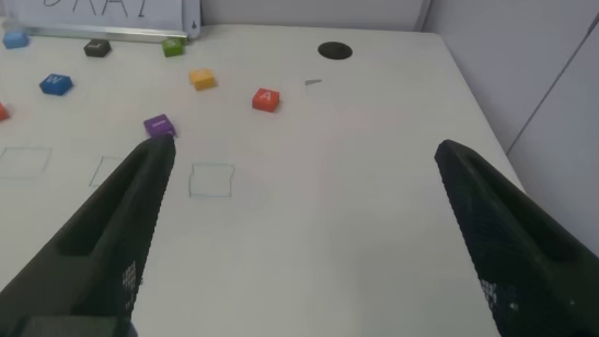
the spot at 511,79 z distance from camera: 48.6 cm.
the spot at 221,45 distance from the spot at 596,129: 51.9 cm.
distant one of the spot at 596,129, the spot at 221,45: The spot at 221,45.
the spot at 542,101 distance from lens: 43.8 cm.
the spot at 548,30 camera depth: 42.5 cm.
